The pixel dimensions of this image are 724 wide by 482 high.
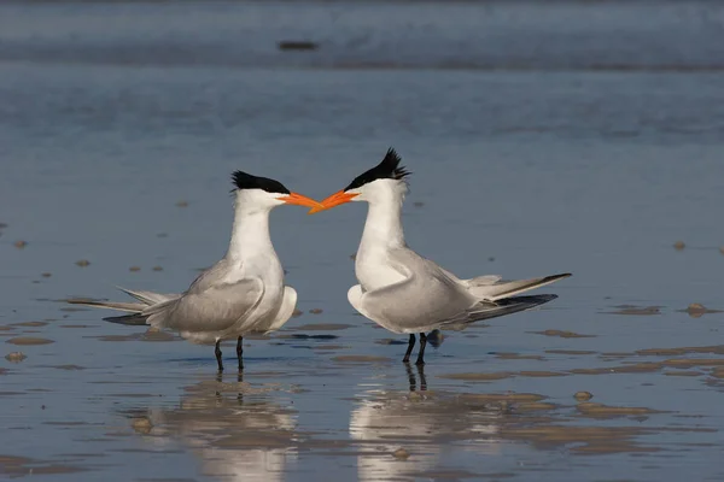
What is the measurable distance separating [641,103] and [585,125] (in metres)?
3.64

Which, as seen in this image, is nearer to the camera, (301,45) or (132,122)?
(132,122)

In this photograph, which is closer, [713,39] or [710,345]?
[710,345]

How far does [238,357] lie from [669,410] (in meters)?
3.06

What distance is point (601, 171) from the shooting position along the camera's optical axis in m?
20.3

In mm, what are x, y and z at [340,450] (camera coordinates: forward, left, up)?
(8562, 105, -1044)

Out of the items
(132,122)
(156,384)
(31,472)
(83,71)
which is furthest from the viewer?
(83,71)

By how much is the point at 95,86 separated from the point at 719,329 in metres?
21.2

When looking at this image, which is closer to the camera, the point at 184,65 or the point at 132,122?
the point at 132,122

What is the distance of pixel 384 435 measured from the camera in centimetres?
894

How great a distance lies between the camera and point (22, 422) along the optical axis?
9.16 metres

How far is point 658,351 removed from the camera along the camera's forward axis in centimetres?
1134

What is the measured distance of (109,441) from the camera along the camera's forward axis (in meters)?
8.77

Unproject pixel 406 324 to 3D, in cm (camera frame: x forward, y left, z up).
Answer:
(1124, -29, -55)

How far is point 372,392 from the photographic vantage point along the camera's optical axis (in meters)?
10.3

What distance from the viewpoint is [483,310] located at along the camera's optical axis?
11.3 meters

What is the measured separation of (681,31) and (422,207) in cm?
3013

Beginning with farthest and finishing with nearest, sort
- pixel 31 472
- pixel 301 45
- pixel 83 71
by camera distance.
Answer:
1. pixel 301 45
2. pixel 83 71
3. pixel 31 472

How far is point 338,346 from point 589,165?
964cm

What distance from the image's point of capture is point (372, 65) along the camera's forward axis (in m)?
36.9

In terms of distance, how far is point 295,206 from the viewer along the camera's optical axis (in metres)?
18.1

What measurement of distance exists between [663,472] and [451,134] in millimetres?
16371

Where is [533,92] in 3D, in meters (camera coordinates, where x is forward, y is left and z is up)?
(30.36, -3.04, 2.63)
